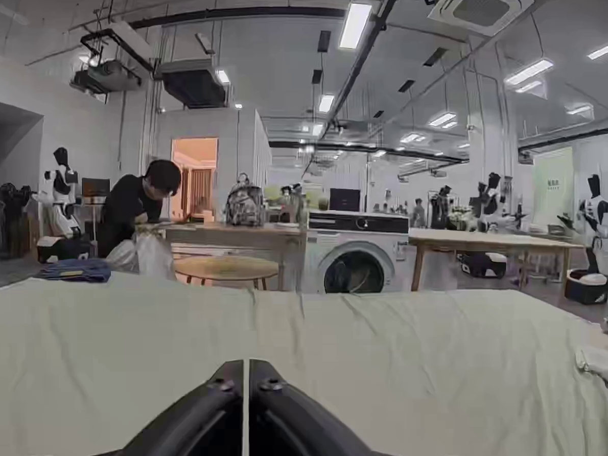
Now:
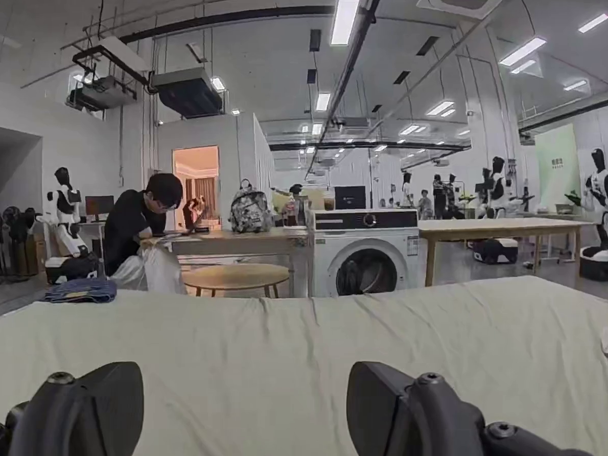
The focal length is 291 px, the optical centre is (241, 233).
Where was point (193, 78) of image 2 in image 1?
[199, 69]
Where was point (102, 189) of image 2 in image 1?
[99, 172]
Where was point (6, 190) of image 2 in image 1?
[4, 166]
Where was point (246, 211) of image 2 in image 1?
[241, 204]
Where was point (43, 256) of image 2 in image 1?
[35, 235]
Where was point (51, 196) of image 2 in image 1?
[48, 175]
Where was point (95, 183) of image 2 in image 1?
[93, 165]
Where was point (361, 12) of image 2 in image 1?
[373, 18]
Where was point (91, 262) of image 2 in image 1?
[83, 244]
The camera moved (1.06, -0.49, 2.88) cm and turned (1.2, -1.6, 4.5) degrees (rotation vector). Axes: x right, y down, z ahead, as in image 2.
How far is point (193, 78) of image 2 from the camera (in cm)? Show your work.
Match in image 1: (199, 69)
Lens distortion: too large to triangulate
Estimated depth: about 501.9 cm
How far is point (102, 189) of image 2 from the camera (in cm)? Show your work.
Match in image 1: (99, 172)
Lens distortion: too large to triangulate
Estimated depth: about 586.0 cm
